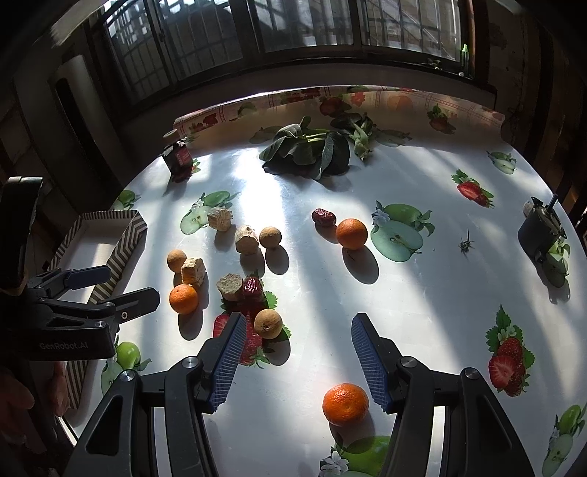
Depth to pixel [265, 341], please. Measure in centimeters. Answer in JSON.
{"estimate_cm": 18.5}
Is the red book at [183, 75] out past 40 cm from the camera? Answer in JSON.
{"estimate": null}
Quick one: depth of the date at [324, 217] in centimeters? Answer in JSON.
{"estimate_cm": 23.8}
